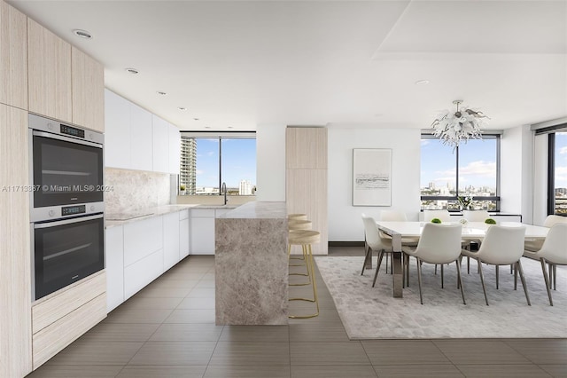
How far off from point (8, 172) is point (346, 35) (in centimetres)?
255

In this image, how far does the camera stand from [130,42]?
2.51 m

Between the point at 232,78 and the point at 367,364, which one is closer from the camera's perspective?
the point at 367,364

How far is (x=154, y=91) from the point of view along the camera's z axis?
3.80m

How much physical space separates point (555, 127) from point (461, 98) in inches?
116

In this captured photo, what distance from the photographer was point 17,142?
203cm

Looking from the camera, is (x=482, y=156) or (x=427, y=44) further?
(x=482, y=156)

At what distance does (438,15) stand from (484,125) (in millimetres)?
4876

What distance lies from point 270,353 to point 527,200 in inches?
252

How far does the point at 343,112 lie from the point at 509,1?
301cm

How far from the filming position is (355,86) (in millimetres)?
3674

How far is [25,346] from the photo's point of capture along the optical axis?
207 cm

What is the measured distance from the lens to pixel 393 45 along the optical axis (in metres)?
2.70

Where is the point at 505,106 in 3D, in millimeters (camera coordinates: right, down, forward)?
(3381, -1262, 4680)

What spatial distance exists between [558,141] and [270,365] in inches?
264

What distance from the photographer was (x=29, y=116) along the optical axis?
2.12 metres

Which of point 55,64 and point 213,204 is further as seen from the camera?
point 213,204

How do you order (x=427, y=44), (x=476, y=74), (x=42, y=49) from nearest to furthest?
1. (x=42, y=49)
2. (x=427, y=44)
3. (x=476, y=74)

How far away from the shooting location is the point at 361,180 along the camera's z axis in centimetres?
659

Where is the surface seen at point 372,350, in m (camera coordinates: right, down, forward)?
(0.71, 1.28, 2.45)

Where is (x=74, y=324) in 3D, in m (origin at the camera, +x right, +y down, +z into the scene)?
(-1.72, 1.11, 2.53)

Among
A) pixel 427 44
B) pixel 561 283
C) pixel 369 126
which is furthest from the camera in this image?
pixel 369 126

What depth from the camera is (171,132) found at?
18.5 ft
